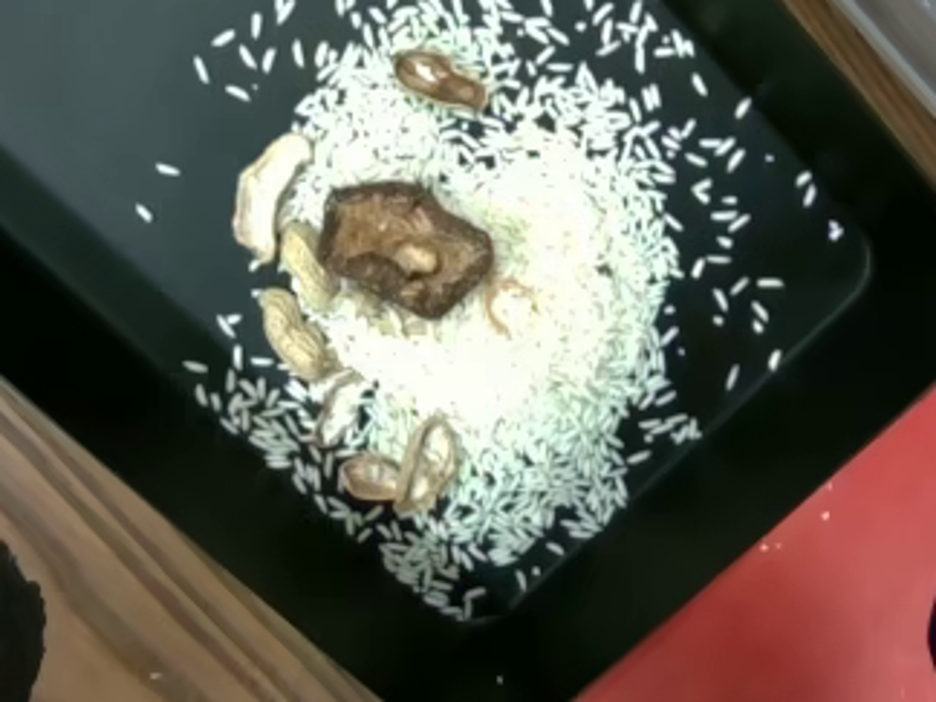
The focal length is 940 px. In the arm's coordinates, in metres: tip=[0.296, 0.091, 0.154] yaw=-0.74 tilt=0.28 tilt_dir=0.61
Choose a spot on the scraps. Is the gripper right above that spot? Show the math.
Scraps: pixel (403, 244)
Going straight down, the gripper lands at: (449, 299)
Gap right in the picture ≈ -0.011 m
Gap up in the picture ≈ 0.012 m
Picture right, in the arm's axes = (cos(yaw), sin(yaw)) = (cos(-0.74), sin(-0.74)) = (0.738, -0.674)
Picture up, in the arm's axes = (-sin(yaw), cos(yaw)) = (0.674, 0.738)
Move = gap right · picture right + gap up · picture up = -0.011 · (0.738, -0.674) + 0.012 · (0.674, 0.738) = (0.000, 0.016) m
Goal = tip + move = (0.296, 0.091) + (0.000, 0.016) = (0.296, 0.107) m
Length of the move = √(0.000² + 0.016²) = 0.016 m
Lined up (within 0.02 m)? 0.016 < 0.02, so yes
